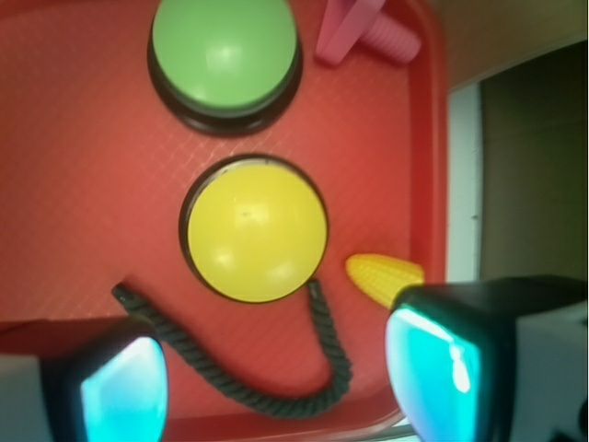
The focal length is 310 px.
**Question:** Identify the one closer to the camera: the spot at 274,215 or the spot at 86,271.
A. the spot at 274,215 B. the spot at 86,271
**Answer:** A

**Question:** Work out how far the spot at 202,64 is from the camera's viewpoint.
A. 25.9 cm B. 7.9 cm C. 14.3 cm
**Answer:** C

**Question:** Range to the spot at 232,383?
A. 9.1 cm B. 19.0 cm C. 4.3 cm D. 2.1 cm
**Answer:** B

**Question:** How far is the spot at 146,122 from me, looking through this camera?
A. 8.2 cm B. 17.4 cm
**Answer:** B

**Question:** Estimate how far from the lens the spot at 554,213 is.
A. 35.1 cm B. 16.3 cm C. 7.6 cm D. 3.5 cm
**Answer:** B

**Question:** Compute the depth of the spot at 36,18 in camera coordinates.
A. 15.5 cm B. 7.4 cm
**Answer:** A

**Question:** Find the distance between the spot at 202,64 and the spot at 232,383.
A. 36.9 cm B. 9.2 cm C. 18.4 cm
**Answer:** C

